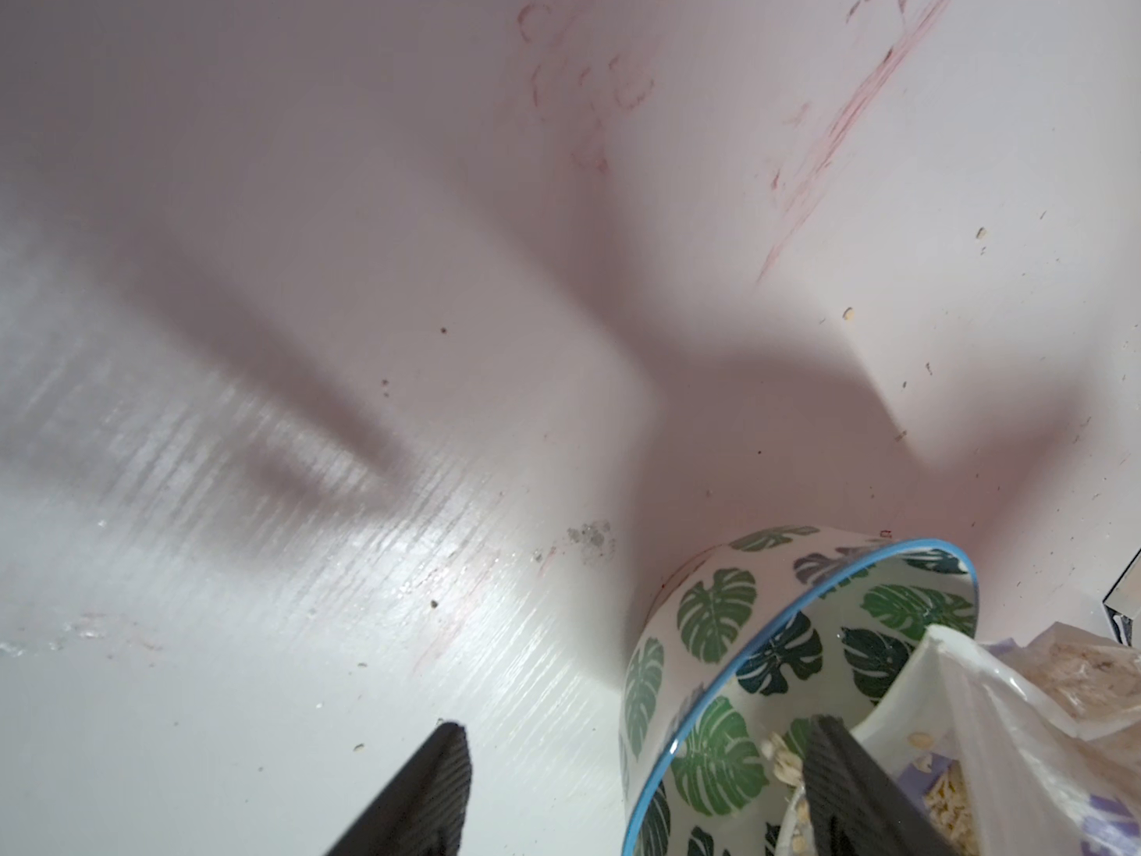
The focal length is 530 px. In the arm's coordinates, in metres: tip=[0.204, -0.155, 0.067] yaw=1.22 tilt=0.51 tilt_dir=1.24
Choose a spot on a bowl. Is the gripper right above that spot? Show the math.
Bowl: pixel (712, 623)
Going straight down, the gripper lands at: (532, 562)
Offset right in the image: about 0.029 m
Offset up in the image: about 0.000 m
Image right, in the arm's axes = (cos(yaw), sin(yaw)) = (cos(1.22), sin(1.22)) = (0.344, 0.939)
Image up, in the arm's axes = (-sin(yaw), cos(yaw)) = (-0.939, 0.344)
Move = offset right * image right + offset up * image up = 0.029 * (0.344, 0.939) + 0.000 * (-0.939, 0.344) = (0.010, 0.027) m
Target = tip + move = (0.204, -0.155) + (0.010, 0.027) = (0.214, -0.128) m
Distance to move = sqrt(0.010^2 + 0.027^2) = 0.029 m
Lined up (within 0.02 m)? 0.029 >= 0.02, so no
